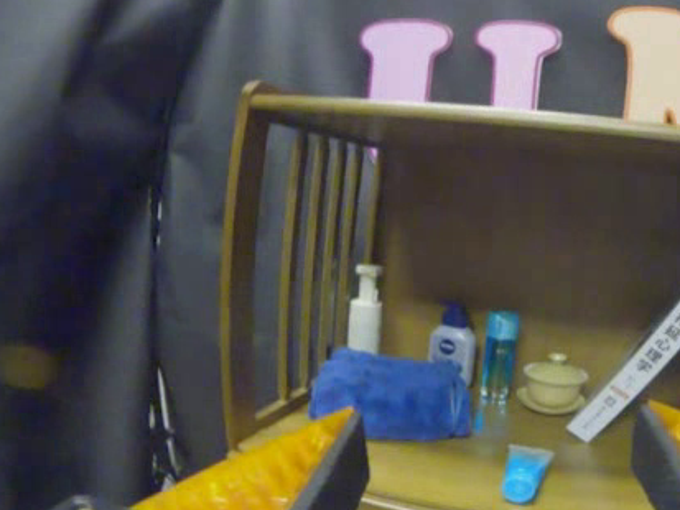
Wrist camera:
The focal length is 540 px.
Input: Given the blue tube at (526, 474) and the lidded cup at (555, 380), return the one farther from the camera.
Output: The lidded cup is further.
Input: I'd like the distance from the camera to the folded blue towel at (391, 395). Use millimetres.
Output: Approximately 566 mm.
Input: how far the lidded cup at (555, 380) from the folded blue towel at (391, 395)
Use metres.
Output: It's about 0.209 m.
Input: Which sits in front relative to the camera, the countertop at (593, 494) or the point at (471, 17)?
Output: The countertop at (593, 494), I think.
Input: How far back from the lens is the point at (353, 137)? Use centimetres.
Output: Roughly 62.1 cm from the viewpoint.
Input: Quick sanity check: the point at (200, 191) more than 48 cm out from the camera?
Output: yep
